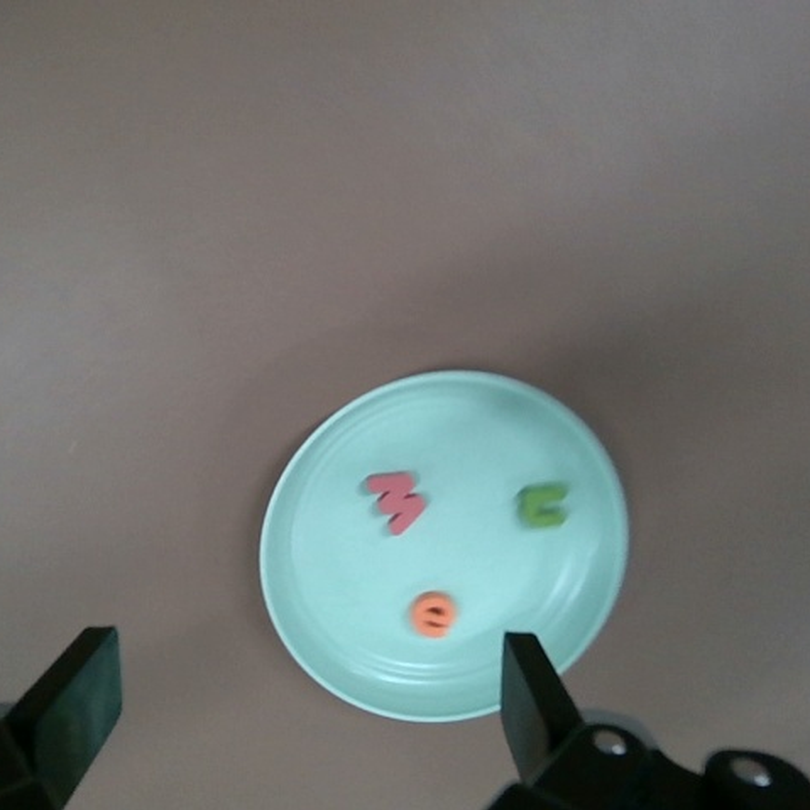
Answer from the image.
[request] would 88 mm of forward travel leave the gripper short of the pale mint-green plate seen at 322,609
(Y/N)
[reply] Y.
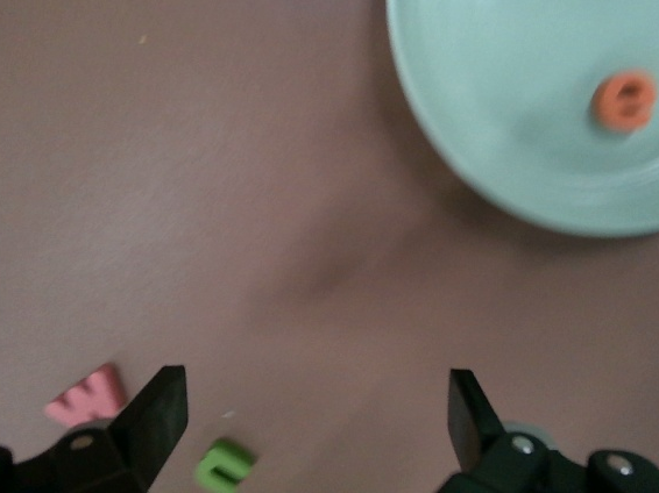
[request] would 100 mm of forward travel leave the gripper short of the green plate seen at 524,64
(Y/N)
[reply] N.
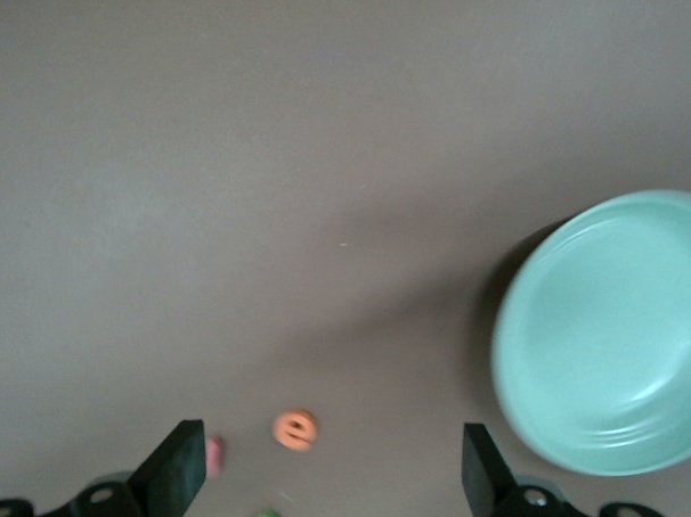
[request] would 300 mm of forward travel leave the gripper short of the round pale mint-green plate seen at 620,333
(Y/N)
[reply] N.
